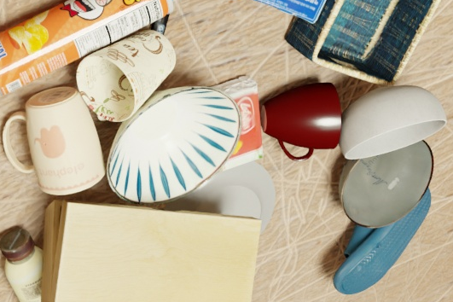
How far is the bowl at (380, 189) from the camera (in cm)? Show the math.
Endpoints: (339, 197), (432, 173)
Real span ~ 13.7 cm
Span in the image = sqrt((432 - 339)**2 + (197 - 173)**2) = 96 px
Focal length ~ 780 px
Depth = focal length * real span / span in the image = 780 * 13.7 / 96 = 111.3 cm
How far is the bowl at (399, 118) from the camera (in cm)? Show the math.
Endpoints: (339, 143), (444, 110)
Real span ~ 14.1 cm
Span in the image = sqrt((444 - 339)**2 + (143 - 110)**2) = 110 px
Depth = focal length * real span / span in the image = 780 * 14.1 / 110 = 100.0 cm
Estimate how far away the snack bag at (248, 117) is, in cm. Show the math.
Endpoints: (235, 78), (243, 164)
Real span ~ 11.1 cm
Span in the image = sqrt((243 - 235)**2 + (164 - 78)**2) = 86 px
Depth = focal length * real span / span in the image = 780 * 11.1 / 86 = 100.7 cm
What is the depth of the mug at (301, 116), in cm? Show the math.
Endpoints: (261, 121), (342, 121)
Real span ~ 10.5 cm
Span in the image = 342 - 261 = 81 px
Depth = focal length * real span / span in the image = 780 * 10.5 / 81 = 101.1 cm
